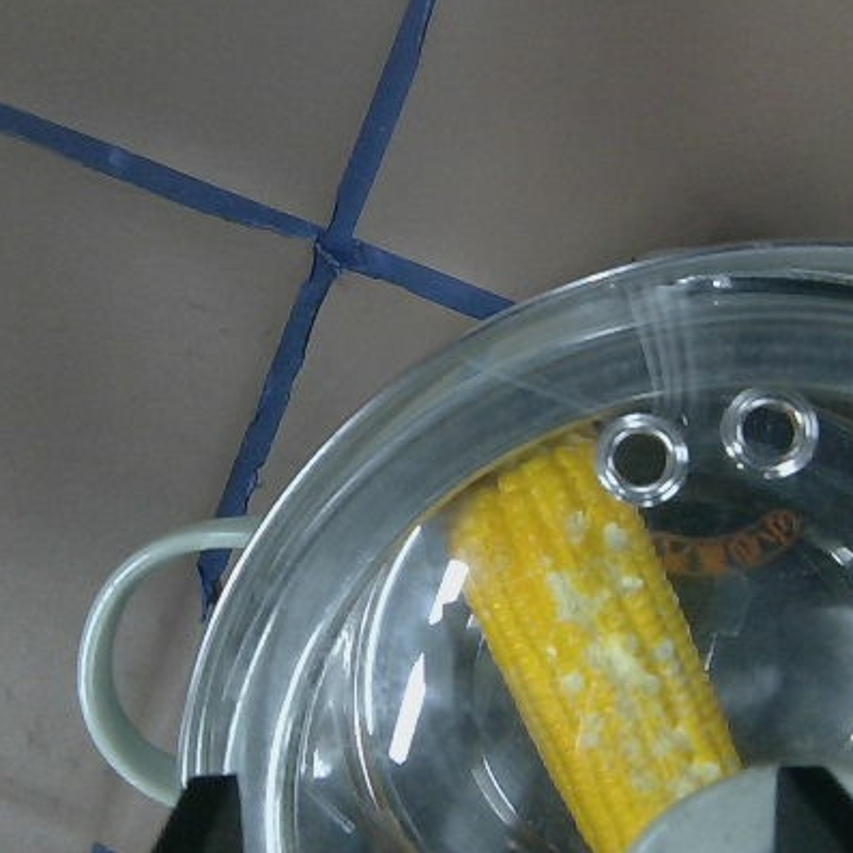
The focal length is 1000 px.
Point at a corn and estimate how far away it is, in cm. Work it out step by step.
Pixel: (570, 594)
Edges: (510, 689), (680, 611)
Apparent span = √((680 - 510)² + (689 - 611)²) = 187 px
Actual span ≈ 4.7 cm
Distance from the camera = focal length · actual span / apparent span = 1000 · 4.7 / 187 = 25.1 cm
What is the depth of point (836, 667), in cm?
30.2
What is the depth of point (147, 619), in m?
0.357
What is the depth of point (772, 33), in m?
0.313
